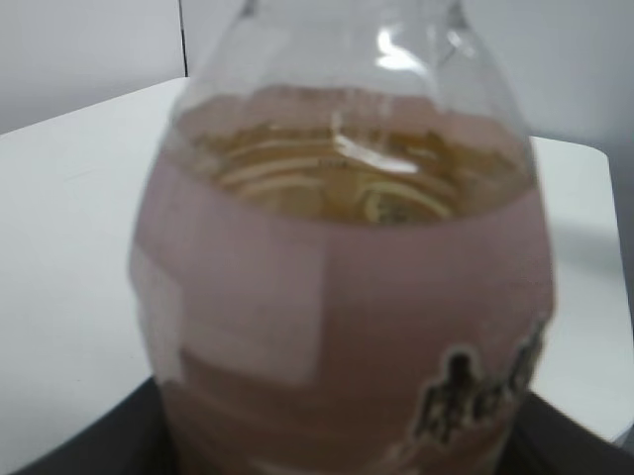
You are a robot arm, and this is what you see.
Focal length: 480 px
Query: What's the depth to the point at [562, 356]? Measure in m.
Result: That's 0.217m.
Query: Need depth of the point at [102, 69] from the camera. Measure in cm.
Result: Estimated at 51.4cm.
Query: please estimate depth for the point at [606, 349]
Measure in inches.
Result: I'd say 8.8in.
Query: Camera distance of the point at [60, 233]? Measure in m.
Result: It's roughly 0.291m from the lens.
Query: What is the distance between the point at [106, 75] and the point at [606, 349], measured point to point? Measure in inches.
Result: Somewhere around 20.0in.
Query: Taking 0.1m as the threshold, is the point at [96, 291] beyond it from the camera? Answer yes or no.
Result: yes
